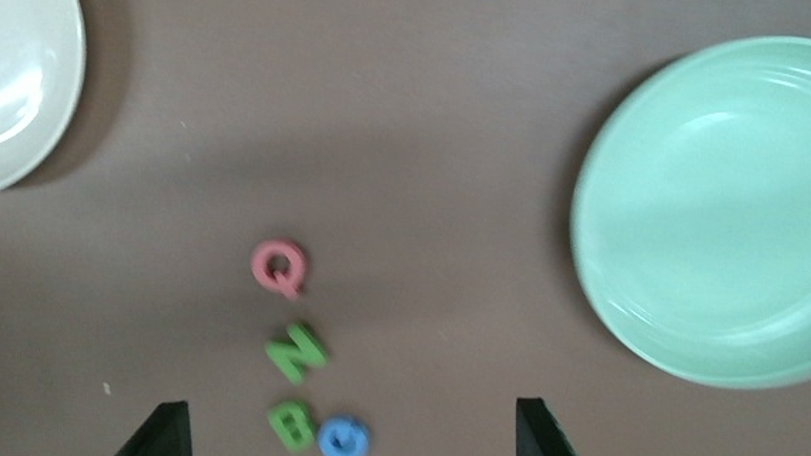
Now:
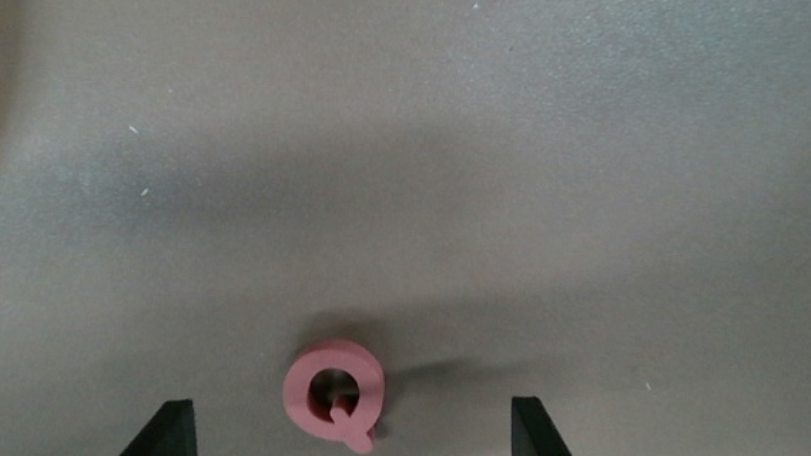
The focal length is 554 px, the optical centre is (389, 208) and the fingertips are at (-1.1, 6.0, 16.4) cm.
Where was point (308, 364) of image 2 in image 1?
[265, 248]
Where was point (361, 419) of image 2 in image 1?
[292, 282]
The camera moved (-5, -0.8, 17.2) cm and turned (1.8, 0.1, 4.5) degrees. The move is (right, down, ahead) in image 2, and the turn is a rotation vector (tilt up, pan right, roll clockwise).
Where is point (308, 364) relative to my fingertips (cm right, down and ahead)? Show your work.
Same point in image 1: (265, 248)
Lens distortion: small
With the camera's turn undone = (265, 248) rotated by (-1.8, -0.1, -4.5) degrees = (268, 275)
Parallax in y = 275 - 364 = -89 px
Pixels from centre = 275 - 208 = 67 px
Depth = (focal length · move down - pixels from centre · move ahead) / parallax = (554 · (-0.8) - 67 · 17.2) / (-89) = (-443.2 - 1152.4) / (-89) = -1595.6 / (-89) = 17.9 cm
Right of the camera = (x - centre x) · depth / focal length = (308 - 389) · 17.9 / 554 = -2.6 cm
Down from the camera = (y - centre y) · depth / focal length = (364 - 208) · 17.9 / 554 = 5.0 cm
From the fingertips = (right, down, depth) - fingertips = (-2.6, 5.0, 17.9) - (-1.1, 6.0, 16.4) = (-1.5, -1.0, 1.5) cm
Would closing now pinch that exact spot? no
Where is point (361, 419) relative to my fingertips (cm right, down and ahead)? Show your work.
Same point in image 1: (292, 282)
Lens distortion: small
With the camera's turn undone = (292, 282) rotated by (-1.8, -0.1, -4.5) degrees = (297, 307)
Parallax in y = 307 - 419 = -112 px
Pixels from centre = 307 - 208 = 99 px
Depth = (focal length · move down - pixels from centre · move ahead) / parallax = (554 · (-0.8) - 99 · 17.2) / (-112) = (-443.2 - 1702.8) / (-112) = -2146 / (-112) = 19.2 cm
Right of the camera = (x - centre x) · depth / focal length = (361 - 389) · 19.2 / 554 = -1.0 cm
Down from the camera = (y - centre y) · depth / focal length = (419 - 208) · 19.2 / 554 = 7.3 cm
From the fingertips = (right, down, depth) - fingertips = (-1.0, 7.3, 19.2) - (-1.1, 6.0, 16.4) = (0.1, 1.3, 2.8) cm
Would closing now pinch that exact spot? no
